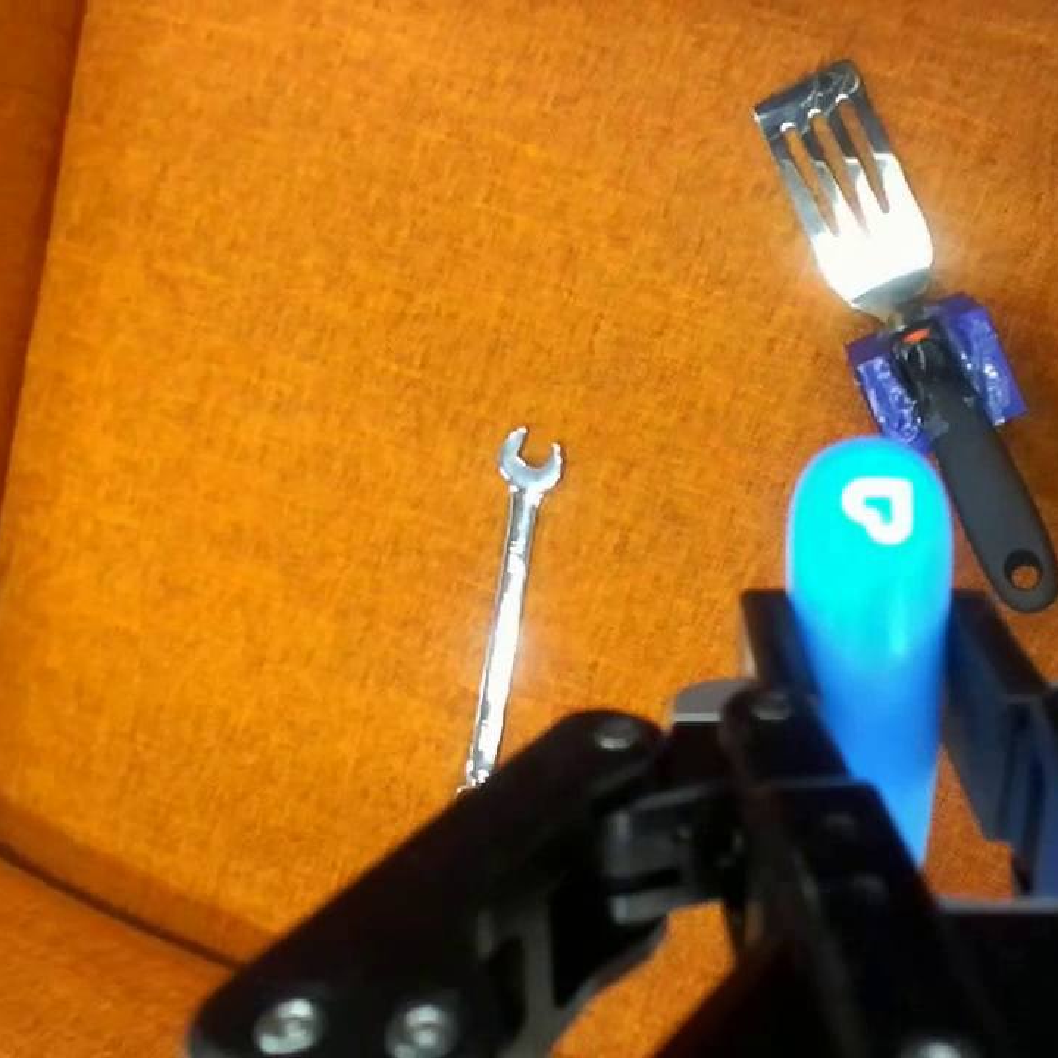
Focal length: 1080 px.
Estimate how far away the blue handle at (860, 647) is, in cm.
15.1
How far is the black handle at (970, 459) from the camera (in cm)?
39.7
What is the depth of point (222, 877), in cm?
52.1
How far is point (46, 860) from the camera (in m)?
0.544
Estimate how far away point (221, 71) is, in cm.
47.1
